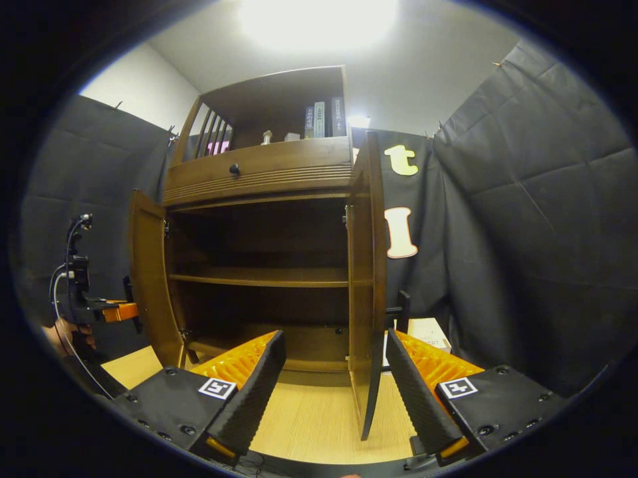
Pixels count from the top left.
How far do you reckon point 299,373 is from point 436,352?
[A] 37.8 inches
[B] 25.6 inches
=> B
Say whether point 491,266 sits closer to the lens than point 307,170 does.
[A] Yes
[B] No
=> B
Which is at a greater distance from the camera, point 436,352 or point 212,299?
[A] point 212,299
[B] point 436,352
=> A
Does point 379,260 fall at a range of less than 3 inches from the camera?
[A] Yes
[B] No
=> B
